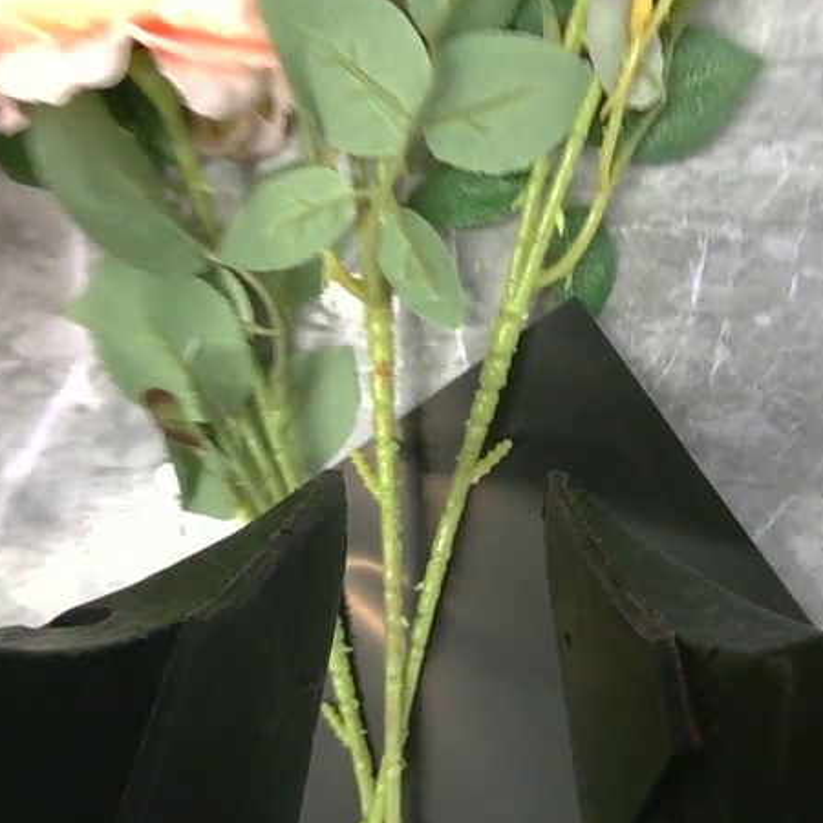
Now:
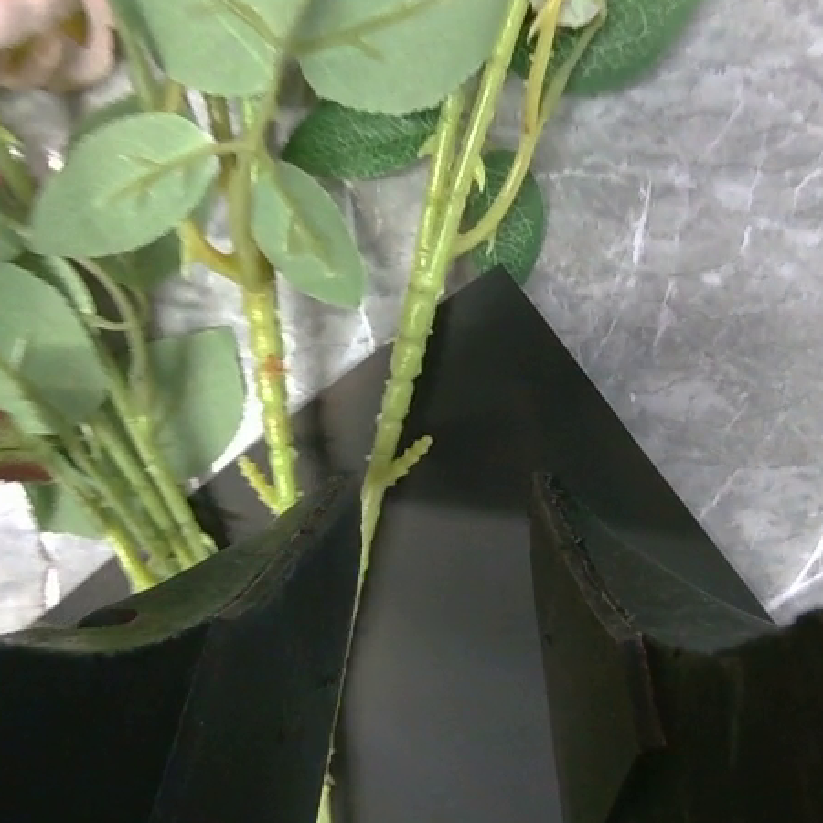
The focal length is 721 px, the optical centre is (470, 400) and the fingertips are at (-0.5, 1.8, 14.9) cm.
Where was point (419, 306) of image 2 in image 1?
[506, 327]
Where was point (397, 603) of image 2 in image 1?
[477, 593]
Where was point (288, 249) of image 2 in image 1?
[404, 275]
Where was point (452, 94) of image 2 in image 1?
[540, 158]
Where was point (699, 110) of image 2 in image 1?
[749, 177]
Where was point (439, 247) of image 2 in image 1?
[525, 280]
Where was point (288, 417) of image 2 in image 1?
[393, 417]
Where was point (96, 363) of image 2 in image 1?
[247, 363]
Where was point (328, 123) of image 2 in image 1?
[441, 183]
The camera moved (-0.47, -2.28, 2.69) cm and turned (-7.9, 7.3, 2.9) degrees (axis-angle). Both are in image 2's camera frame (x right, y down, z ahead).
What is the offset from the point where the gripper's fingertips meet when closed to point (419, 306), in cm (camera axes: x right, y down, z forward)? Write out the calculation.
In image 1: (506, 327)
Lens distortion: small
Corrected for the turn = (506, 327) rotated by (7.9, -7.3, -2.9) degrees = (407, 225)
Disparity in y = 225 - 306 = -81 px
Pixels from centre = 225 - 400 = -175 px
Depth = (focal length · move down - pixels from centre · move ahead) / disparity = (721 · (-2.28) - (-175) · 2.69) / (-81) = (-1643.88 - (-470.75)) / (-81) = -1173.13 / (-81) = 14.5 cm
Right of the camera = (x - centre x) · depth / focal length = (419 - 470) · 14.5 / 721 = -1.0 cm
Down from the camera = (y - centre y) · depth / focal length = (306 - 400) · 14.5 / 721 = -1.9 cm
From the fingertips = (right, down, depth) - fingertips = (-1.0, -1.9, 14.5) - (-0.5, 1.8, 14.9) = (-0.5, -3.7, -0.4) cm
Is that point where the fingertips would close? no
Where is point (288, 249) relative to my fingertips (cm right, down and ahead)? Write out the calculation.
In image 1: (404, 275)
Lens distortion: small
Corrected for the turn = (404, 275) rotated by (7.9, -7.3, -2.9) degrees = (296, 172)
Disparity in y = 172 - 249 = -77 px
Pixels from centre = 172 - 400 = -228 px
Depth = (focal length · move down - pixels from centre · move ahead) / disparity = (721 · (-2.28) - (-228) · 2.69) / (-77) = (-1643.88 - (-613.32)) / (-77) = -1030.56 / (-77) = 13.4 cm
Right of the camera = (x - centre x) · depth / focal length = (288 - 470) · 13.4 / 721 = -3.4 cm
Down from the camera = (y - centre y) · depth / focal length = (249 - 400) · 13.4 / 721 = -2.8 cm
From the fingertips = (right, down, depth) - fingertips = (-3.4, -2.8, 13.4) - (-0.5, 1.8, 14.9) = (-2.9, -4.6, -1.5) cm
Is that point where the fingertips would close? no
